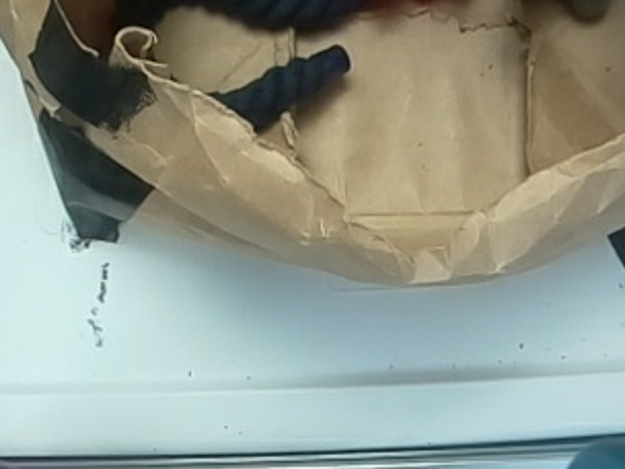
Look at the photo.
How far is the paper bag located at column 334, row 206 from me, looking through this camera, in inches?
Close to 6.7 inches.
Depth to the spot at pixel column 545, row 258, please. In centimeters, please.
17.9 centimeters.
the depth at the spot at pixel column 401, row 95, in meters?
The camera is 0.304 meters from the spot at pixel column 401, row 95.
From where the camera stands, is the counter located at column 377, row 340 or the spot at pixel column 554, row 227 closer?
The spot at pixel column 554, row 227 is closer to the camera.
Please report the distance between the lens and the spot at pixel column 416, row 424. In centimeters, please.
It's roughly 28.0 centimeters from the lens.
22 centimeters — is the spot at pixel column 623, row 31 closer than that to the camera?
No.
